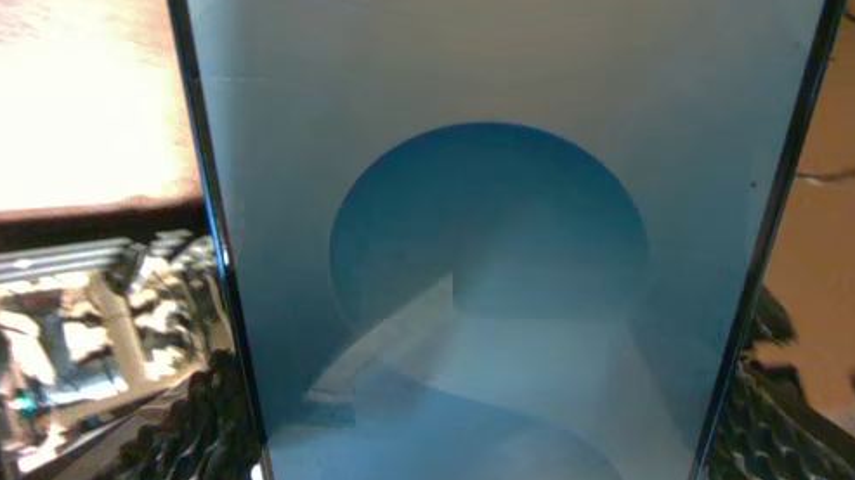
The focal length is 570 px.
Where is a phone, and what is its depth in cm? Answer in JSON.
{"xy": [503, 58], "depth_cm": 6.6}
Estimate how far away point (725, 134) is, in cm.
6.9
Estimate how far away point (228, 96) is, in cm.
6.8
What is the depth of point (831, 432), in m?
0.07
